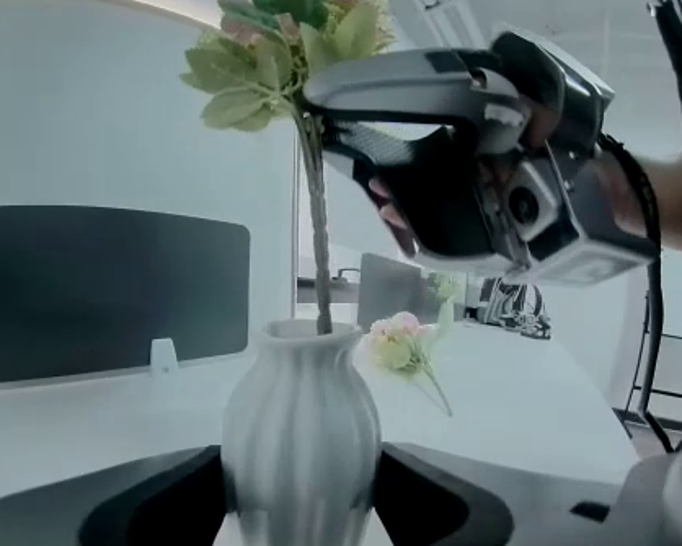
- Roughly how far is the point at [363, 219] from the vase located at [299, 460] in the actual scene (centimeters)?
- approx. 113.8 centimeters
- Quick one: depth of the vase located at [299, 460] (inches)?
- approx. 2.0 inches
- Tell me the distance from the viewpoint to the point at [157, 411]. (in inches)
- approx. 7.4 inches
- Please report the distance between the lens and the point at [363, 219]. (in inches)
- approx. 45.1 inches
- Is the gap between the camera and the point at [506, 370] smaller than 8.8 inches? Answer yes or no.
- no
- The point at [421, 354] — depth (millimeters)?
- approx. 423 millimeters
